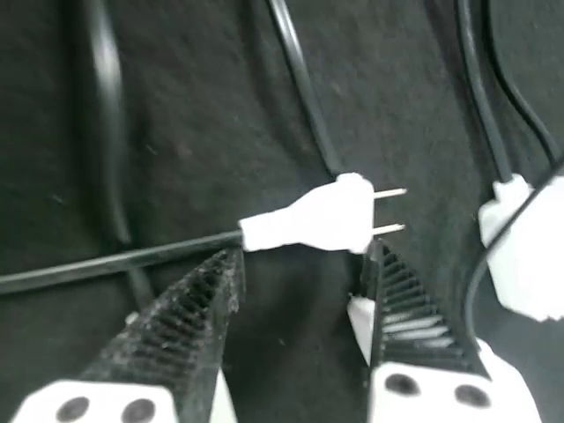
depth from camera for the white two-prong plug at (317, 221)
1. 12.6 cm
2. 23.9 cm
1
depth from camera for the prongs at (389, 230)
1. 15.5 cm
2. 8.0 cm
1
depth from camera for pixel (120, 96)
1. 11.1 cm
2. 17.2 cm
1
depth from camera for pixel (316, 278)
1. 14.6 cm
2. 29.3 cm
1
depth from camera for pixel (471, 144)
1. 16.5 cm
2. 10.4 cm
1
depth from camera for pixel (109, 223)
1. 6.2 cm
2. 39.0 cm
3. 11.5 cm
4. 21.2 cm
3
